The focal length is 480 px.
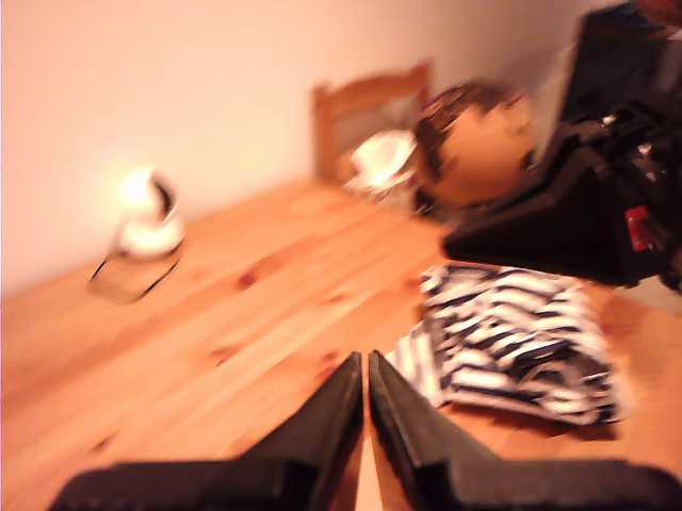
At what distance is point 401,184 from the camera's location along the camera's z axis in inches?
38.89

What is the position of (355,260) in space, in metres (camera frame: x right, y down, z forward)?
(0.003, -0.007, 0.720)

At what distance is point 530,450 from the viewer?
1.460 ft

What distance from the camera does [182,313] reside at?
622 millimetres

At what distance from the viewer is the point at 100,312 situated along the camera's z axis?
0.63 metres

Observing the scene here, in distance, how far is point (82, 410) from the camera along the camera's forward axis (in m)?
0.49

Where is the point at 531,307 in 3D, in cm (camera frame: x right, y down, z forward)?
(19.0, 4.5, 51.5)

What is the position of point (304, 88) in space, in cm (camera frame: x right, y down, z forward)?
(-9.3, -33.6, 91.7)

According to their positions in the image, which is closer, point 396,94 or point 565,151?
point 565,151

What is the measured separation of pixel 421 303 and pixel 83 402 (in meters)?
0.40

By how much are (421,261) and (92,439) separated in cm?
46.7

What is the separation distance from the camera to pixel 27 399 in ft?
1.66

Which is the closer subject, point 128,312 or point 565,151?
point 565,151

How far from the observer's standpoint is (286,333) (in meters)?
0.59

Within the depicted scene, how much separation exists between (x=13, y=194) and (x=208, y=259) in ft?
0.85

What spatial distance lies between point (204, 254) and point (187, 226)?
4.20 inches

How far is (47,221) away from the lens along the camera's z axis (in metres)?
0.67

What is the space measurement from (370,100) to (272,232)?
414 mm

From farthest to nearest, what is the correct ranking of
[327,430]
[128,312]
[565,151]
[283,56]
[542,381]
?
[283,56]
[128,312]
[542,381]
[565,151]
[327,430]

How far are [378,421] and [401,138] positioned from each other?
37.13 inches

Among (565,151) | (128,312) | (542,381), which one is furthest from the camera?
(128,312)

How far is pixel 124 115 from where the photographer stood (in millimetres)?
693

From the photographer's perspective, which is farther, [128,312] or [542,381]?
[128,312]
